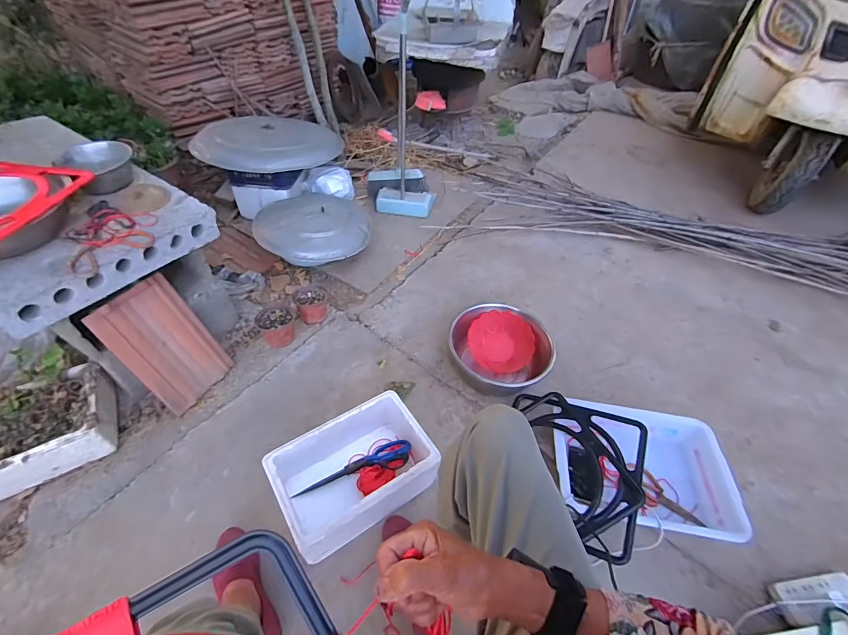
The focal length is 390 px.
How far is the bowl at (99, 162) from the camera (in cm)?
100.3
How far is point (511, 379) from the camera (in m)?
1.10
